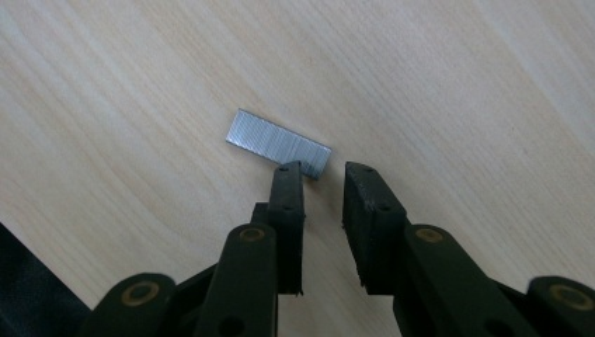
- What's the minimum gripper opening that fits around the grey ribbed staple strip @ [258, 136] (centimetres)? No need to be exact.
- roughly 1 cm
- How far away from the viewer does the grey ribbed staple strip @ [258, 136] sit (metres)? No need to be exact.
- It's roughly 0.11 m from the lens.
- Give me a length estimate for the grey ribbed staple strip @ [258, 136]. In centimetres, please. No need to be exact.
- I'd guess 4 cm.
